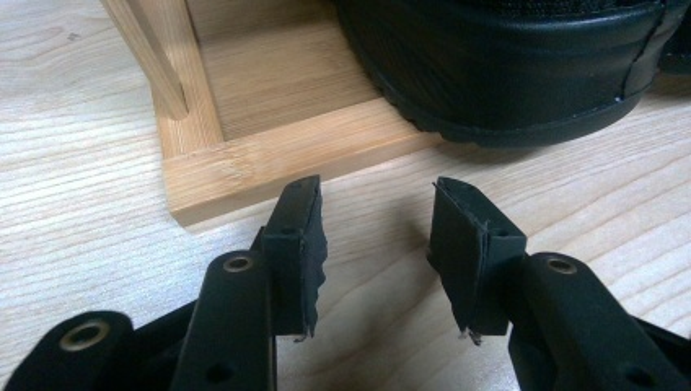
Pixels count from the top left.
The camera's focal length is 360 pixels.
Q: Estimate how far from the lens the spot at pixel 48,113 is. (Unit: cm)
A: About 13.3 centimeters.
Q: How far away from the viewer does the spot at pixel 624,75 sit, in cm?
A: Depth: 9.1 centimeters.
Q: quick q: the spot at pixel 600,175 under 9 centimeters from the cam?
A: no
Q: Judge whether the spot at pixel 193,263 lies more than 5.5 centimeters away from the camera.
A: yes
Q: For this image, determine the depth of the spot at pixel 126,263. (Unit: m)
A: I'd estimate 0.105 meters.
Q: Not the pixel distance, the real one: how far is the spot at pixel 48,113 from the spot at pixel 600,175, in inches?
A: Approximately 8.0 inches.
